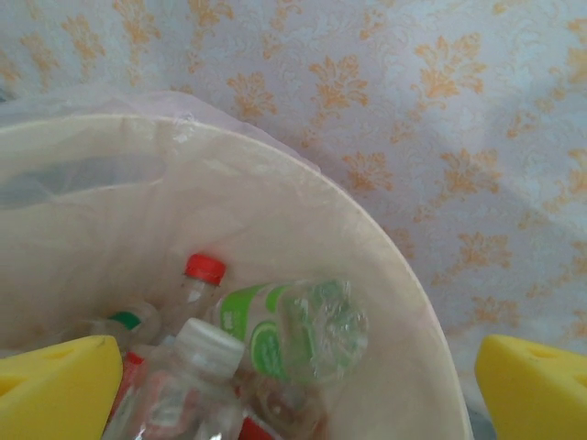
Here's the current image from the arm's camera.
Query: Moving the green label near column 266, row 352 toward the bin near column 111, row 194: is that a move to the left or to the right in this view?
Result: left
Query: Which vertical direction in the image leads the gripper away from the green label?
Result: up
